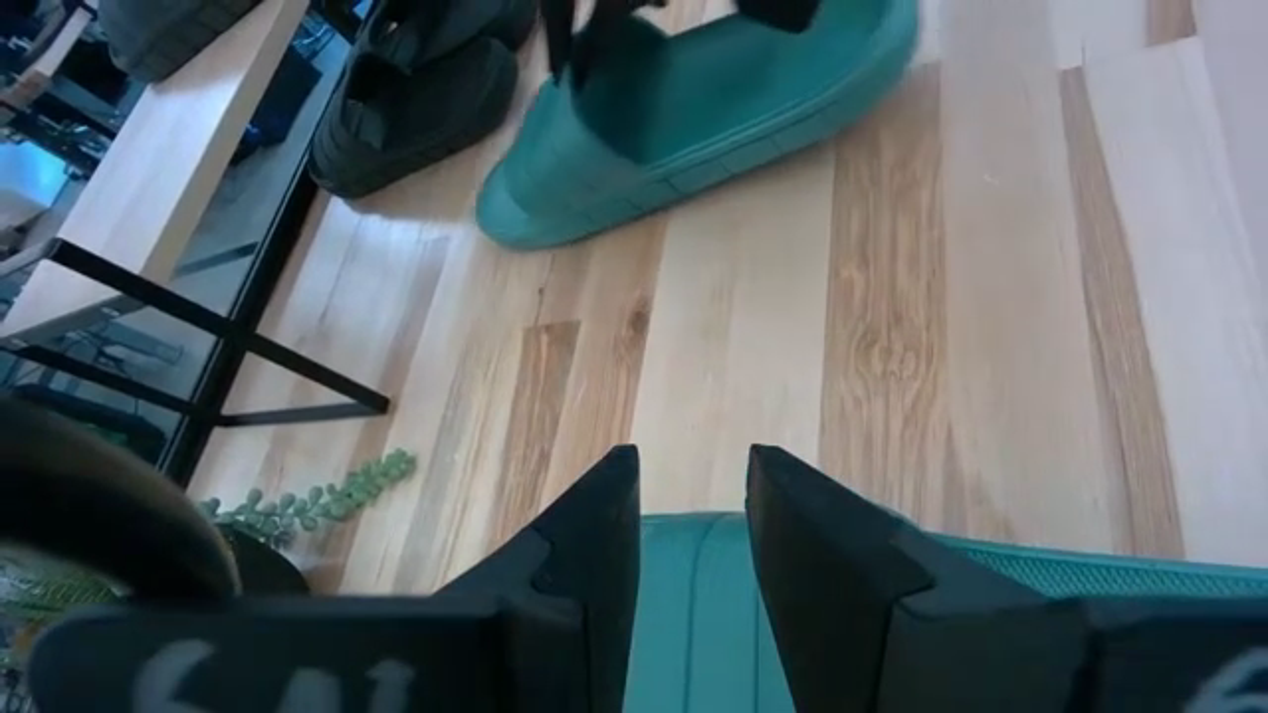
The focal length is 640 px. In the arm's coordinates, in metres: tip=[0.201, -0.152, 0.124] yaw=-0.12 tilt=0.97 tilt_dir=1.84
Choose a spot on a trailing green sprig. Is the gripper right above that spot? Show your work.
Trailing green sprig: pixel (262, 517)
Where the gripper would land: (870, 599)
Gap right in the image ≈ -0.318 m
Gap up in the image ≈ 0.064 m
Image right, in the arm's axes = (cos(yaw), sin(yaw)) = (cos(-0.12), sin(-0.12)) = (0.993, -0.120)
Image up, in the arm's axes = (-sin(yaw), cos(yaw)) = (0.120, 0.993)
Move = gap right * image right + gap up * image up = -0.318 * (0.993, -0.120) + 0.064 * (0.120, 0.993) = (-0.308, 0.102) m
Target = tip + move = (0.201, -0.152) + (-0.308, 0.102) = (-0.107, -0.050) m
Distance to move = sqrt((-0.308)^2 + 0.102^2) = 0.324 m
Lined up (within 0.02 m)? 0.324 >= 0.02, so no
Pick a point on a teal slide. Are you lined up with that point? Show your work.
Teal slide: pixel (706, 100)
Where the gripper would land: (870, 599)
Gap right in the image ≈ -0.034 m
Gap up in the image ≈ 0.241 m
Image right, in the arm's axes = (cos(yaw), sin(yaw)) = (cos(-0.12), sin(-0.12)) = (0.993, -0.120)
Image up, in the arm's axes = (-sin(yaw), cos(yaw)) = (0.120, 0.993)
Move = gap right * image right + gap up * image up = -0.034 * (0.993, -0.120) + 0.241 * (0.120, 0.993) = (-0.005, 0.243) m
Target = tip + move = (0.201, -0.152) + (-0.005, 0.243) = (0.196, 0.091) m
Distance to move = sqrt((-0.005)^2 + 0.243^2) = 0.243 m
Lined up (within 0.02 m)? 0.243 >= 0.02, so no
